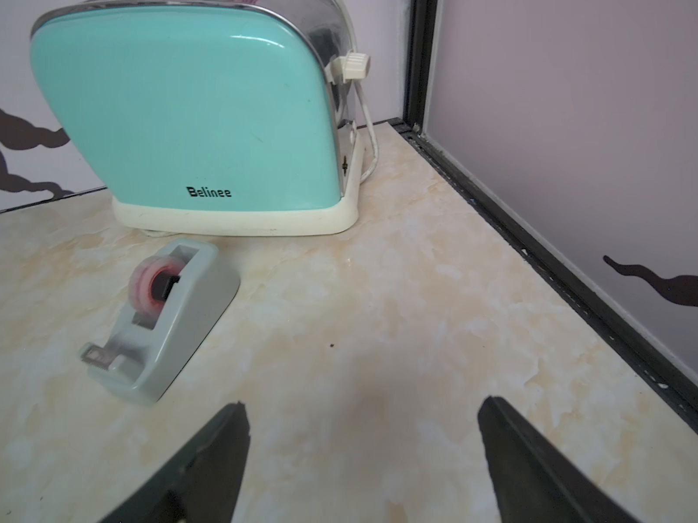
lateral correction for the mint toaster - Left.
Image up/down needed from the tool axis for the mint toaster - Up.
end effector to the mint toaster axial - 0.20 m.
